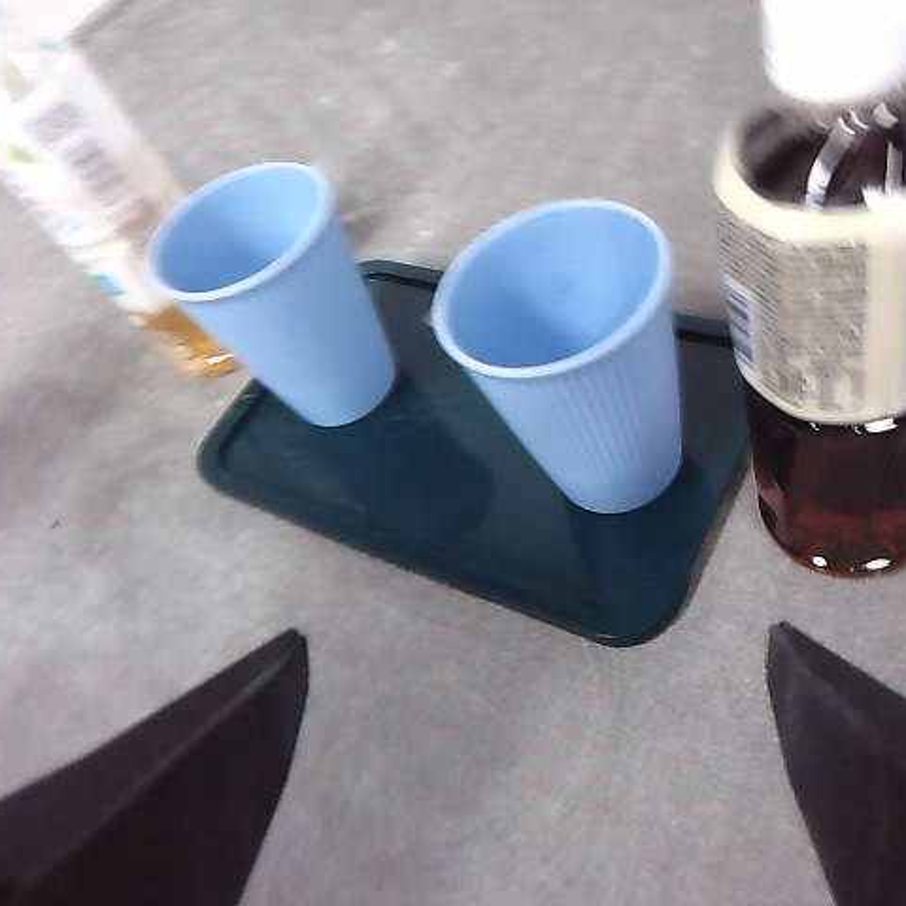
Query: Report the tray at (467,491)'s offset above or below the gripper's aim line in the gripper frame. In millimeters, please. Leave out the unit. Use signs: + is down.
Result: 82
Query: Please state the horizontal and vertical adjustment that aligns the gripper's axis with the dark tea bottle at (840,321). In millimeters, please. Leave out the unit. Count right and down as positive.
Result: 74, -26
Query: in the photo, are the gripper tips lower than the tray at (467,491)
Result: yes
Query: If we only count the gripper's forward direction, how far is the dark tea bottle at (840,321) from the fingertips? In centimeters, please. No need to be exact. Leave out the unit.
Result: 10
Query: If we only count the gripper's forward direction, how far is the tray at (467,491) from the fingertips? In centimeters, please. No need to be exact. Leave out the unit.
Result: 24
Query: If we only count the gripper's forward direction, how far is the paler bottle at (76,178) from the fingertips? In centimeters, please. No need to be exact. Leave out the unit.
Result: 28
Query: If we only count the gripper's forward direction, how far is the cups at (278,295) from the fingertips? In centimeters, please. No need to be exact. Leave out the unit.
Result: 24
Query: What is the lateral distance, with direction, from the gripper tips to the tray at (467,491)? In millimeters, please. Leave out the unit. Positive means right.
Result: -31
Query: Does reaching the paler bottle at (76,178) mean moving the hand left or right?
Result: left
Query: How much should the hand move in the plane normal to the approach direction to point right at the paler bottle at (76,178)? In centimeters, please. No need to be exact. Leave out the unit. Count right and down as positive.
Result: -20, -5
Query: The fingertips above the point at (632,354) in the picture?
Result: no
